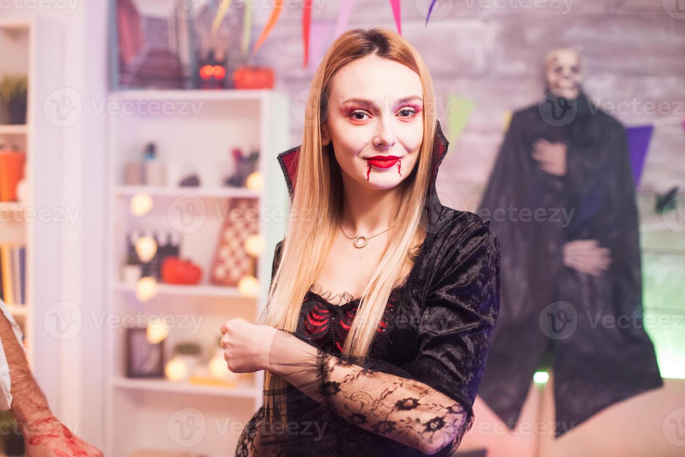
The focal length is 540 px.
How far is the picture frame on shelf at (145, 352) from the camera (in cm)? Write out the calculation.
Edge pixels: (145, 327), (145, 378)
True span ≈ 27.5 cm
Span in the image = 378 − 327 = 51 px
Distance from the camera = focal length × true span ÷ span in the image = 540 × 27.5 ÷ 51 = 291.2 cm
